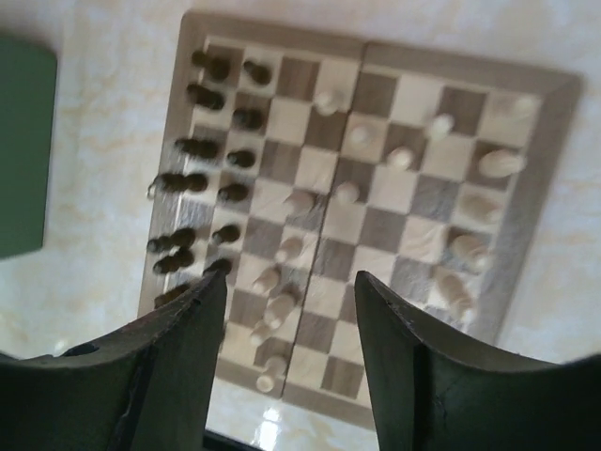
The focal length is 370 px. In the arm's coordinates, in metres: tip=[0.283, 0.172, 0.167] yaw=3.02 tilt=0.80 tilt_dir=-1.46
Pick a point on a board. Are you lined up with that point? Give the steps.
Board: pixel (272, 26)
Where the gripper would land if lowered straight down: (332, 238)
Error right in the picture ≈ -0.046 m
Error up in the picture ≈ 0.154 m
Picture right, in the arm's axes = (cos(yaw), sin(yaw)) = (cos(3.02), sin(3.02)) = (-0.993, 0.121)
Picture up, in the arm's axes = (-sin(yaw), cos(yaw)) = (-0.121, -0.993)
Move = error right * picture right + error up * picture up = -0.046 * (-0.993, 0.121) + 0.154 * (-0.121, -0.993) = (0.027, -0.158) m
New position = tip + move = (0.283, 0.172) + (0.027, -0.158) = (0.310, 0.014) m
Length of the move = sqrt(0.027^2 + (-0.158)^2) = 0.160 m
Lined up (within 0.02 m)? 0.160 >= 0.02, so no
